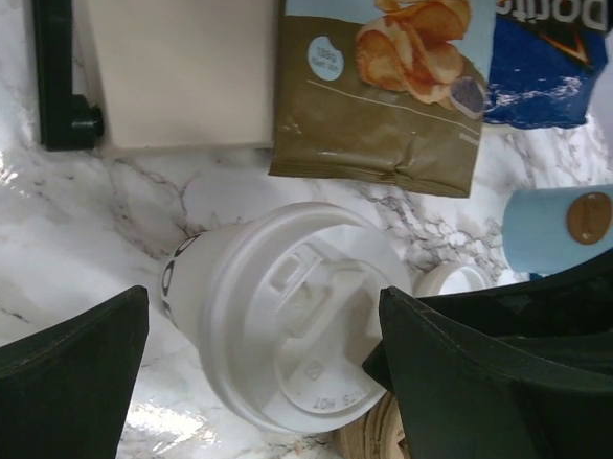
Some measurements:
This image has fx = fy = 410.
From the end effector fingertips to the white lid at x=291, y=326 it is 2.0 cm.
